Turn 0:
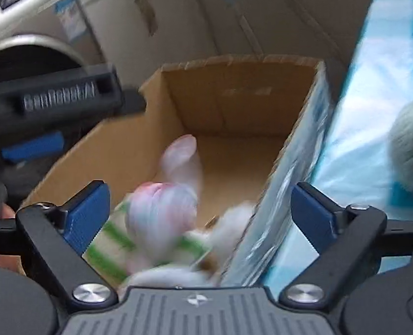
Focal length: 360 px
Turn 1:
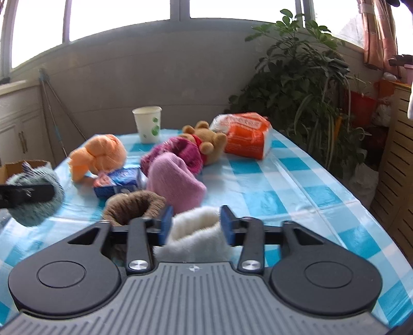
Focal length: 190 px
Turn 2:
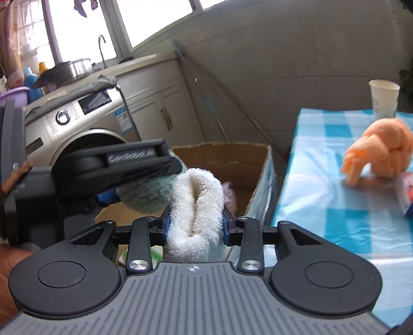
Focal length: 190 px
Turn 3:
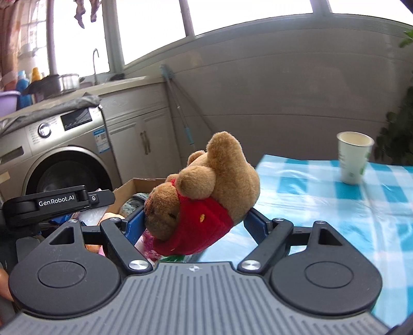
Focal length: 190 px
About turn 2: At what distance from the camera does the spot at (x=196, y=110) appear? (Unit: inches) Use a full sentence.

Measured from the camera, the spot at (x=196, y=110) is 47.6 inches away.

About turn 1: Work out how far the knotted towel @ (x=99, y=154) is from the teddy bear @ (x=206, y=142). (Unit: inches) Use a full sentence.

Between the knotted towel @ (x=99, y=154) and the teddy bear @ (x=206, y=142), the distance is 7.1 inches.

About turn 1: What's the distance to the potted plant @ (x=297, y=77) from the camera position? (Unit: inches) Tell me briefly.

The potted plant @ (x=297, y=77) is at a depth of 25.2 inches.

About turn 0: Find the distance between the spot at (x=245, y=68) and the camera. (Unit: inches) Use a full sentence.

From where the picture was taken, the spot at (x=245, y=68) is about 15.0 inches away.

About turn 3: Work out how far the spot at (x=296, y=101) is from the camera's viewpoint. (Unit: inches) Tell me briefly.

The depth of the spot at (x=296, y=101) is 29.3 inches.

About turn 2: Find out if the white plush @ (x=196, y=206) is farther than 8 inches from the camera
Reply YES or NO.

NO.

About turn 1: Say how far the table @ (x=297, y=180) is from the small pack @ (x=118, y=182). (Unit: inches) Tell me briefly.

Straight-line distance, the table @ (x=297, y=180) to the small pack @ (x=118, y=182): 11.2 inches.

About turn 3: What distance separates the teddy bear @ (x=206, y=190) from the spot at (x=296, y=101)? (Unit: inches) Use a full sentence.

Taking depth into account, the teddy bear @ (x=206, y=190) and the spot at (x=296, y=101) are 32.9 inches apart.

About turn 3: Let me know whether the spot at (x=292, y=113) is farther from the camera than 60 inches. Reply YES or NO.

NO.

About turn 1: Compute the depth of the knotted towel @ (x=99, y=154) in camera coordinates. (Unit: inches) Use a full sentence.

Measured from the camera, the knotted towel @ (x=99, y=154) is 11.6 inches away.

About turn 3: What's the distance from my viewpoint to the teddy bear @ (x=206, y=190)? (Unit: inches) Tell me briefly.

The teddy bear @ (x=206, y=190) is at a depth of 4.0 inches.

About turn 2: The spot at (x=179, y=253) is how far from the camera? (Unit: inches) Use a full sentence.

Seen from the camera, the spot at (x=179, y=253) lies at a depth of 3.6 inches.

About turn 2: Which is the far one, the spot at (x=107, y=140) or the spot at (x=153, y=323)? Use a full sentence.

Between the spot at (x=107, y=140) and the spot at (x=153, y=323), the object deeper in the scene is the spot at (x=107, y=140).

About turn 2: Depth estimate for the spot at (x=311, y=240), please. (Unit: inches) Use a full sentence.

The estimated depth of the spot at (x=311, y=240) from the camera is 2.7 inches.

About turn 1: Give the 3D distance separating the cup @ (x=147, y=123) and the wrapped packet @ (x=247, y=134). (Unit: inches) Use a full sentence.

In the real scene, the cup @ (x=147, y=123) and the wrapped packet @ (x=247, y=134) are separated by 8.9 inches, point to point.

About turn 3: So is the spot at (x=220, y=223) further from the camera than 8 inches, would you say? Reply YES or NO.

NO.

